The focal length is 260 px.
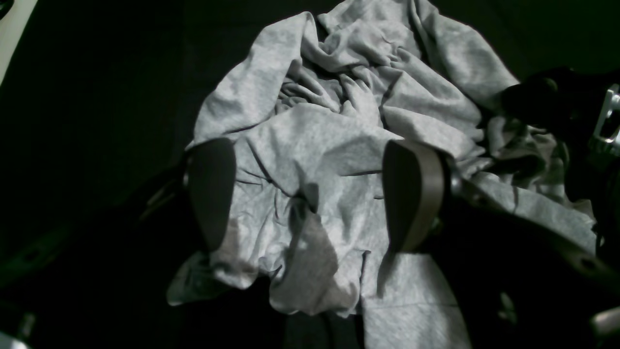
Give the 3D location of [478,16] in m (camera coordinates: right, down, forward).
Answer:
(0.242, -0.238, 0.386)

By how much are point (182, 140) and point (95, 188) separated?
0.094m

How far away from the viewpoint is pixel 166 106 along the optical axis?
0.979 ft

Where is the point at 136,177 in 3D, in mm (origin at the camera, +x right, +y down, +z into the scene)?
(-180, 0, 264)

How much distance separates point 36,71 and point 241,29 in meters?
0.247

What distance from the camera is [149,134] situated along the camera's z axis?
11.13 inches

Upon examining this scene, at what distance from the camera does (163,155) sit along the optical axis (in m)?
0.275

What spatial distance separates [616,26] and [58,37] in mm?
803

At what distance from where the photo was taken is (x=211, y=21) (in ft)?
1.169

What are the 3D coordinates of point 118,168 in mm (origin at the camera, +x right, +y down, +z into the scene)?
(-201, -9, 267)

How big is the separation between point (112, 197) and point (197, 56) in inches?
7.62

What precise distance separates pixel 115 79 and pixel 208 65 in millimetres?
108

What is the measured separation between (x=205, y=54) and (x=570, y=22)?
0.542 metres

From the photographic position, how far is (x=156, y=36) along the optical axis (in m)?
0.339

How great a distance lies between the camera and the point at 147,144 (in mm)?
279

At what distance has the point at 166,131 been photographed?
28.6 cm

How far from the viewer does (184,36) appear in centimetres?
34.2

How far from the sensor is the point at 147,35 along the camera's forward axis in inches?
13.37
